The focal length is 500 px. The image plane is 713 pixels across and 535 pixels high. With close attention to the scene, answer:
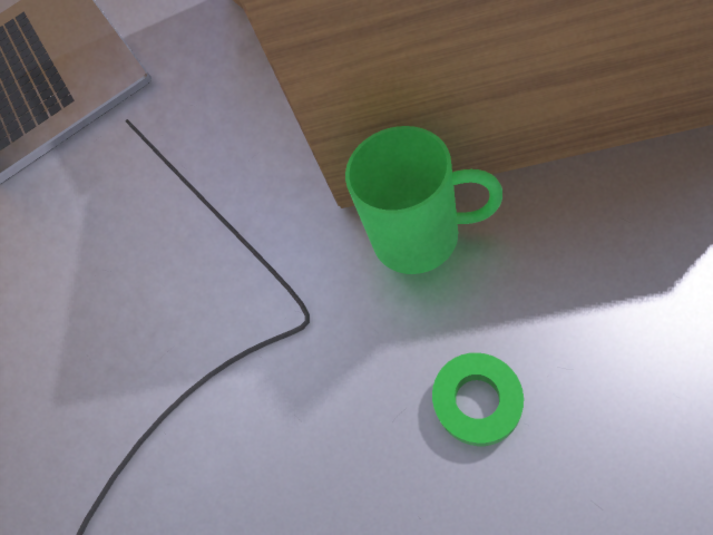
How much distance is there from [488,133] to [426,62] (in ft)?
0.321

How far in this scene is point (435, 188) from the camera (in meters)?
0.440

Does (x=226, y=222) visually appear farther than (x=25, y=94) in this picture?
No

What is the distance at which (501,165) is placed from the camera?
1.494 ft

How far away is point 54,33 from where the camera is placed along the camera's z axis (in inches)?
28.36

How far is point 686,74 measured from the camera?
381mm

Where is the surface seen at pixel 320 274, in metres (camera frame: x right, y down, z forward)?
(-0.033, 0.007, 0.461)

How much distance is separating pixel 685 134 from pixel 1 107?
80.0cm

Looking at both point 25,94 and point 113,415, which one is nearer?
point 113,415

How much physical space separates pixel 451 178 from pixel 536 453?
0.674 feet

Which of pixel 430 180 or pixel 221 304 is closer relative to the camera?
pixel 430 180

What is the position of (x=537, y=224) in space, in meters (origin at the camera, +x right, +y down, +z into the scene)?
(0.156, -0.037, 0.433)

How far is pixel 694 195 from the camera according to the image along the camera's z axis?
41.3 centimetres

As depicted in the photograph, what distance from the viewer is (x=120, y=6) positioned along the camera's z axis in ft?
2.409

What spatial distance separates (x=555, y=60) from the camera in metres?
0.355

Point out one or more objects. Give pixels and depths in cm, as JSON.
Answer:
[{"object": "mug", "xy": [406, 182], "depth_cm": 44.5}]

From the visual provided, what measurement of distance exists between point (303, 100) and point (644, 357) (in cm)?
31.1

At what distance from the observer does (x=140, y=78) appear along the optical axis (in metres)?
0.630
